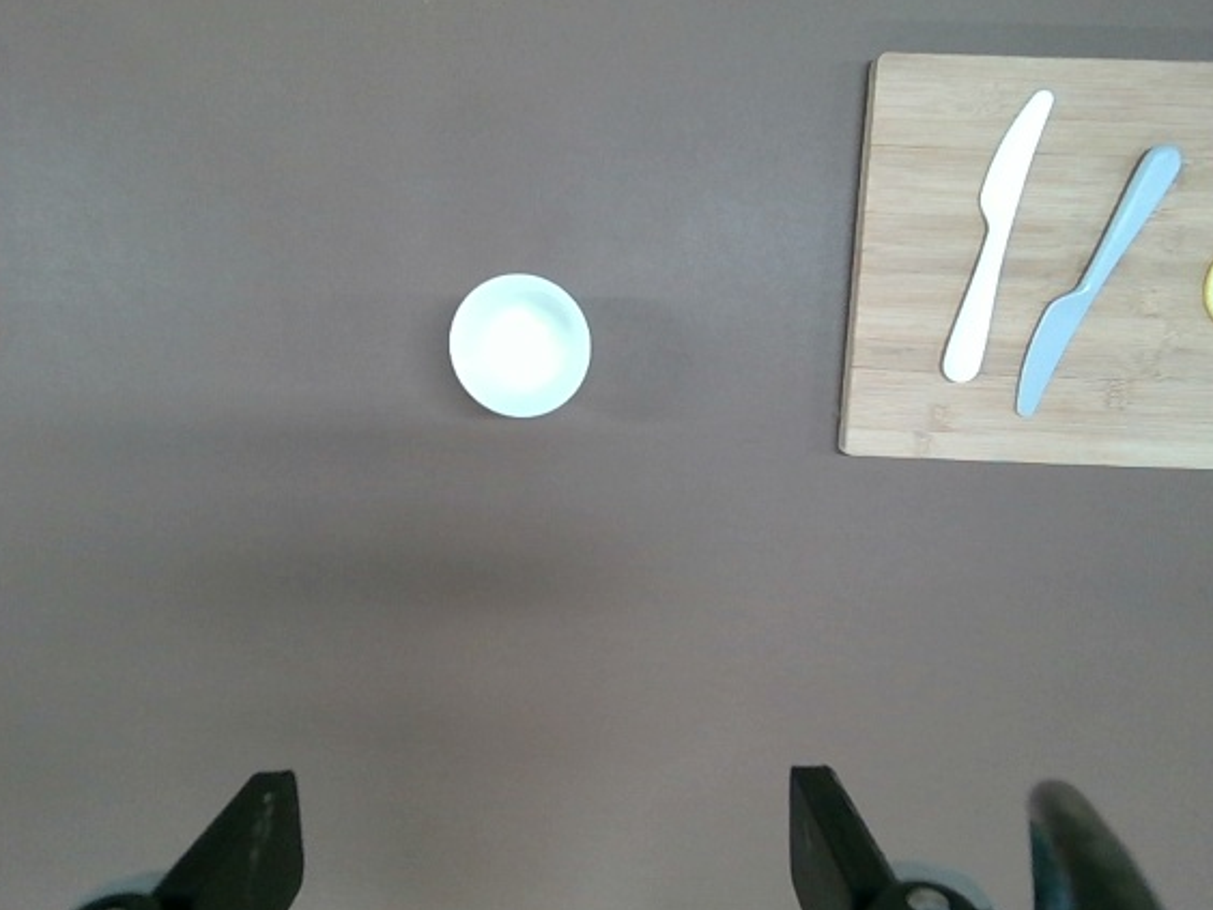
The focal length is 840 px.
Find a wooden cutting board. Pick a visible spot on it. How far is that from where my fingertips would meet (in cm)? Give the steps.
Where the fingertips would meet: at (543, 780), depth ≈ 16.4 cm
Wooden cutting board: at (1156, 388), depth ≈ 51.1 cm
Forward = object depth − fingertip depth = 51.1 − 16.4 = 34.7 cm
Right of the fingertips ≈ 35.6 cm
Down from the fingertips ≈ -11.5 cm
Total distance = √(forward² + right² + down²) = √(34.7² + 35.6² + (-11.5)²) = 51.0 cm
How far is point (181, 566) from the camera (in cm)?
55.5
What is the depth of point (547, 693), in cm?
56.6
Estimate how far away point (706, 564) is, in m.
0.550
